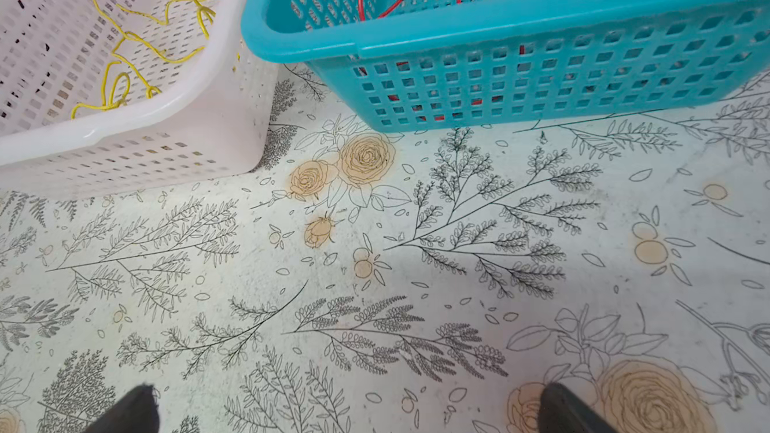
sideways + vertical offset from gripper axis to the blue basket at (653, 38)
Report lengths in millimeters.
122 to the right, then 68 up
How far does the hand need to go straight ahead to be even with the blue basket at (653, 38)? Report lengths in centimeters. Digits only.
9.8
